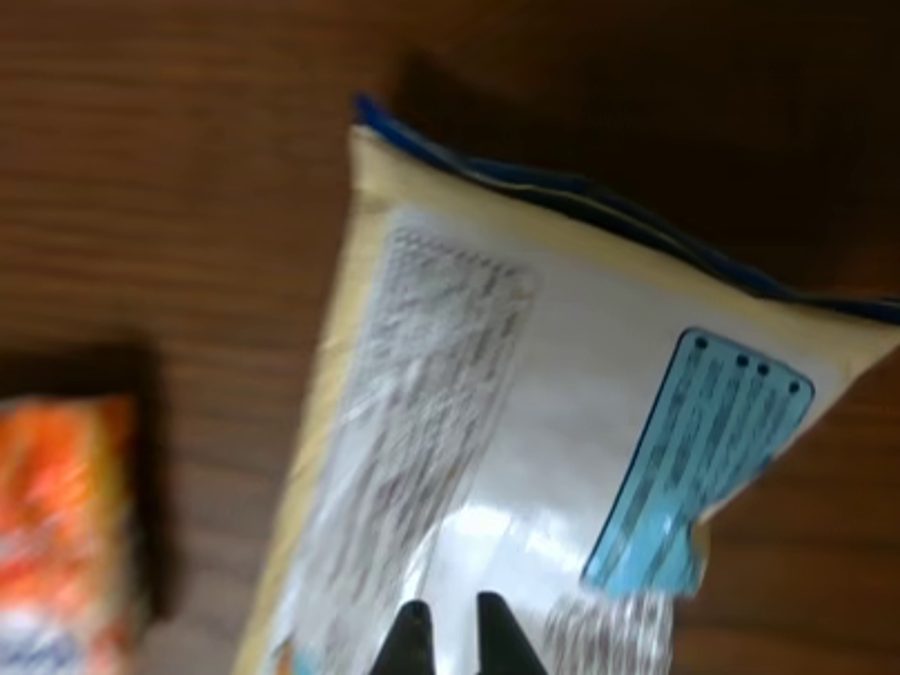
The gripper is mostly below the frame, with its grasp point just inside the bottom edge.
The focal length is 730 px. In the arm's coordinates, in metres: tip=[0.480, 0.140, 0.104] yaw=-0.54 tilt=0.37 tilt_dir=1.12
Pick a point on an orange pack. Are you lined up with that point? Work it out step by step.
Orange pack: pixel (14, 471)
Spot straight below the gripper: (452, 498)
Gap right in the picture ≈ -0.109 m
Gap up in the picture ≈ 0.011 m
Picture right, in the arm's axes = (cos(yaw), sin(yaw)) = (cos(-0.54), sin(-0.54)) = (0.858, -0.514)
Picture up, in the arm's axes = (-sin(yaw), cos(yaw)) = (0.514, 0.858)
Move = gap right * picture right + gap up * picture up = -0.109 * (0.858, -0.514) + 0.011 * (0.514, 0.858) = (-0.088, 0.065) m
New position = tip + move = (0.480, 0.140) + (-0.088, 0.065) = (0.392, 0.205) m
Length of the move = sqrt((-0.088)^2 + 0.065^2) = 0.109 m
Lined up (within 0.02 m)? 0.109 >= 0.02, so no
